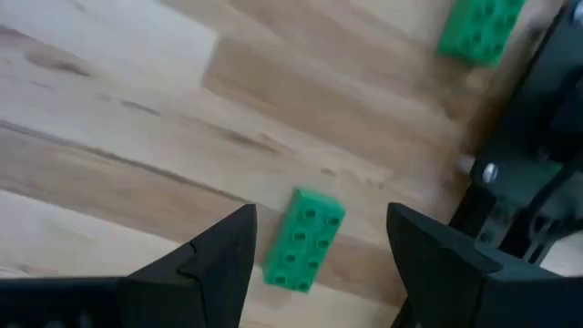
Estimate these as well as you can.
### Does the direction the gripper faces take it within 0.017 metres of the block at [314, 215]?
no

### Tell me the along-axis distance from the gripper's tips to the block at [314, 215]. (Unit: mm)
approximately 67 millimetres

